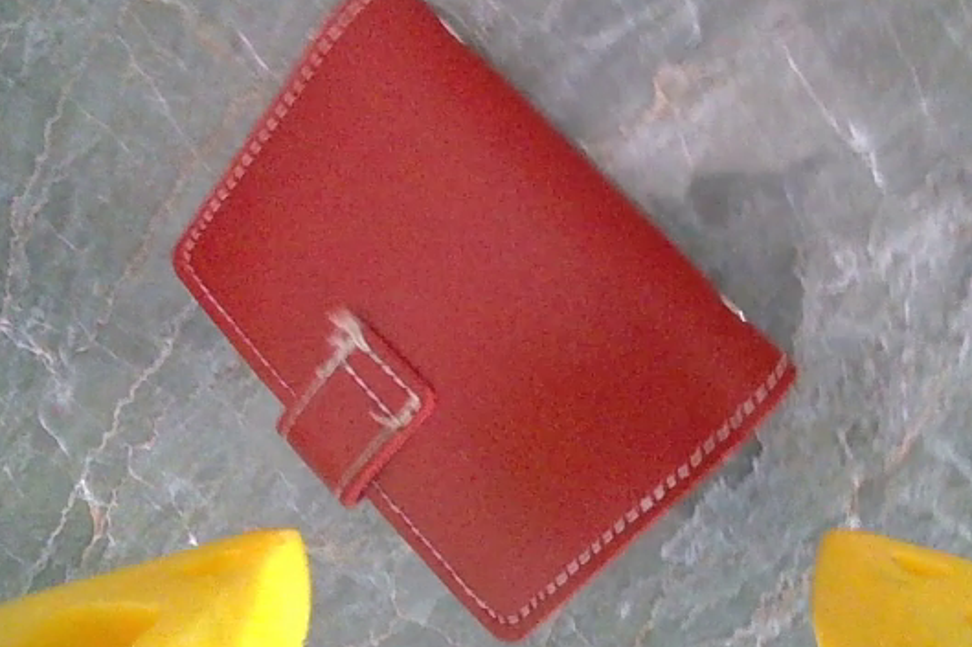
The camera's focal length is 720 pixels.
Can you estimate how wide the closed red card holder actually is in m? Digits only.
0.103

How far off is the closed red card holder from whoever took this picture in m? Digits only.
0.128

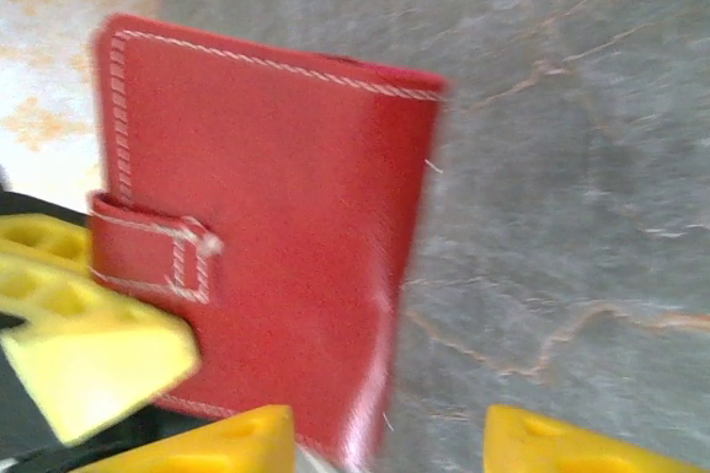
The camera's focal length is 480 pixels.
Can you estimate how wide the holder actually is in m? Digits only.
0.075

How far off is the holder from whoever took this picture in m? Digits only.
0.108

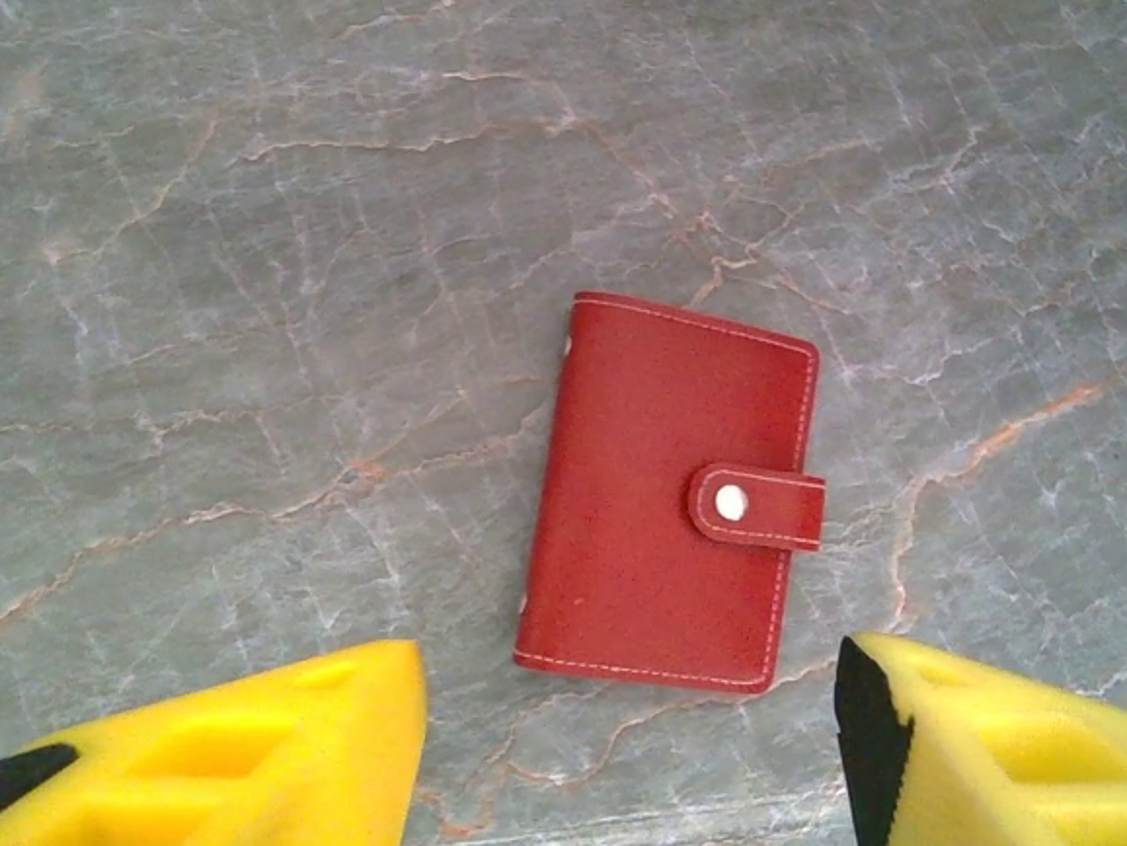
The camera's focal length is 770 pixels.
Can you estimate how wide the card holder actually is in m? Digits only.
0.080

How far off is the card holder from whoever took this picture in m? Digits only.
0.217

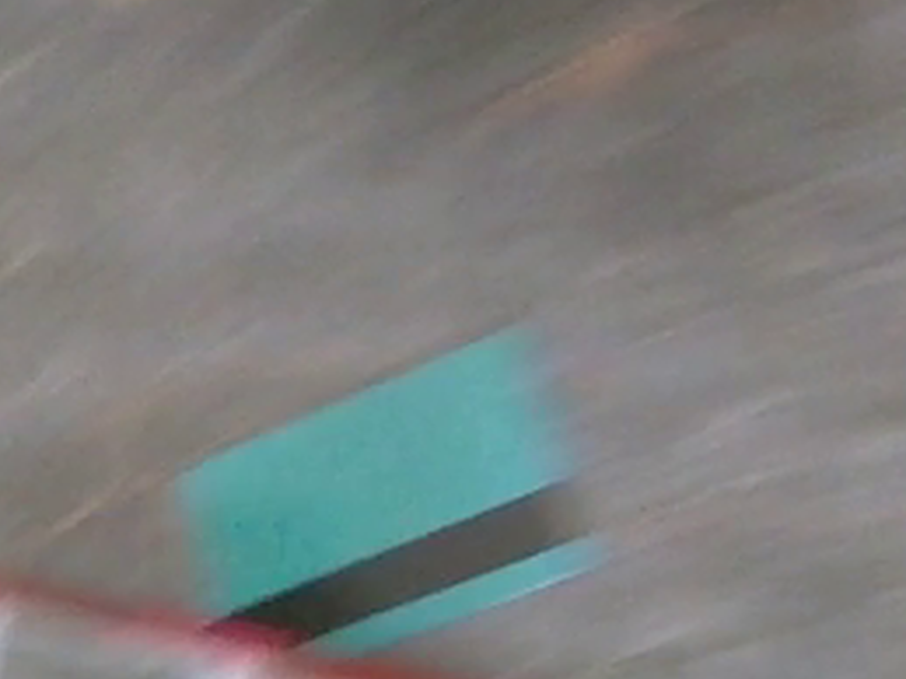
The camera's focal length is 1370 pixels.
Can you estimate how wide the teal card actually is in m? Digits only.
0.053

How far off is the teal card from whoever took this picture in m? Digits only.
0.294

